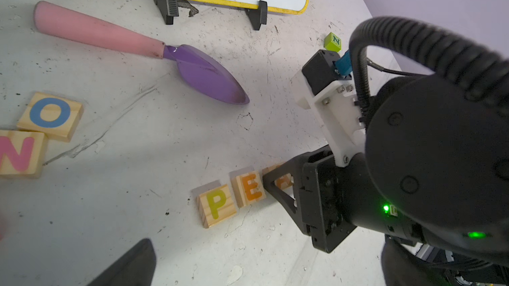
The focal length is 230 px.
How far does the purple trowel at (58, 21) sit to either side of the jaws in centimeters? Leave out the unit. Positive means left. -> 18.6
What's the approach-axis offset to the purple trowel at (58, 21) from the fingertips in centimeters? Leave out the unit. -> 15.2
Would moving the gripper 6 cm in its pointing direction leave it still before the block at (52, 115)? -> yes
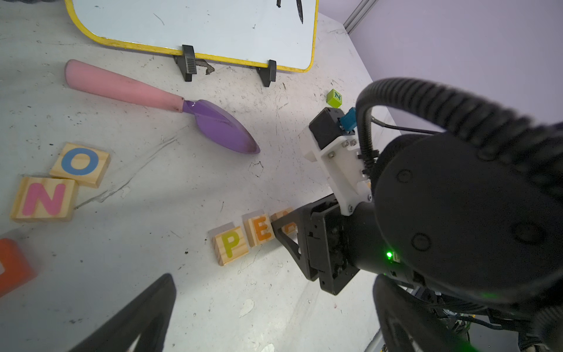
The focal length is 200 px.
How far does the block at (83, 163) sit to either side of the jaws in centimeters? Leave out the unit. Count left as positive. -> 16.7
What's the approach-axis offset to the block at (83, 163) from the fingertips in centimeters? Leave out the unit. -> 9.3
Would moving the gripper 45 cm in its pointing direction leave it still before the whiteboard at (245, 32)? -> no
